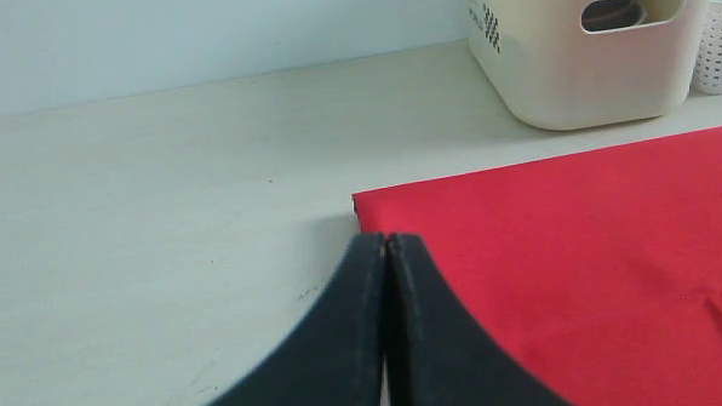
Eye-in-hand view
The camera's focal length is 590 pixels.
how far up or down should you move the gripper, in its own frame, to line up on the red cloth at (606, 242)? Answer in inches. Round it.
5 inches down.
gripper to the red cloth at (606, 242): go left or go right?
Right.
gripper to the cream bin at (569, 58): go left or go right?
Right.
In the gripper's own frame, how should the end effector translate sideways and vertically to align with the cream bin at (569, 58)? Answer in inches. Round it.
6 inches right, then 2 inches down.
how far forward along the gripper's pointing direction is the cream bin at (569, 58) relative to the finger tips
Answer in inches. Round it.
14 inches.
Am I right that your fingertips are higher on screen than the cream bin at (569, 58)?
No.
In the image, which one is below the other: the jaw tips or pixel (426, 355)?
Pixel (426, 355).
